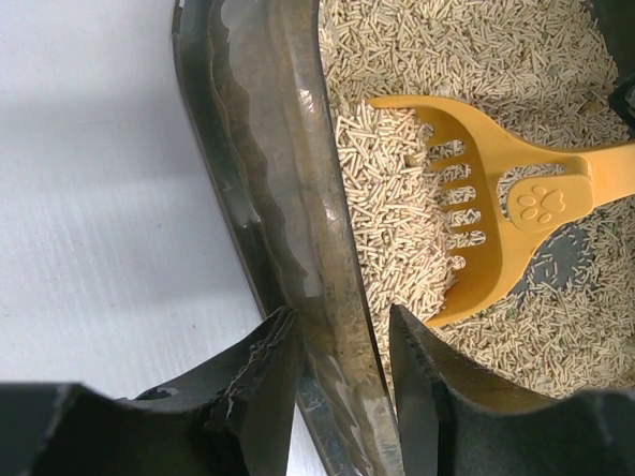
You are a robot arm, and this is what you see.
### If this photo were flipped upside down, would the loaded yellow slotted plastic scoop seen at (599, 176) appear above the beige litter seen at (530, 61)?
yes

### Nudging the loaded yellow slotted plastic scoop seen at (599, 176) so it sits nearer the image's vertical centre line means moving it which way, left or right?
left

